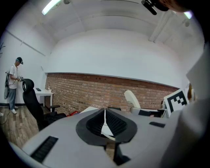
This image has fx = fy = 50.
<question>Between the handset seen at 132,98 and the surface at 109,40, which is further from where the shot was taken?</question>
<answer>the surface at 109,40</answer>
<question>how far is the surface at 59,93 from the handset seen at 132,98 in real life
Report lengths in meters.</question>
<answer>around 1.799 m</answer>
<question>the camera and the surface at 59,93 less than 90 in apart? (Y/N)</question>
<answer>Y</answer>
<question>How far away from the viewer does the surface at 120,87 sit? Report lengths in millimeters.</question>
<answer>around 990 mm</answer>
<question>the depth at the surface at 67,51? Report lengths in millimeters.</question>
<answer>around 1181 mm</answer>
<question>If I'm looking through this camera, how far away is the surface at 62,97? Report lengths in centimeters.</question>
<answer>around 112.8 cm</answer>
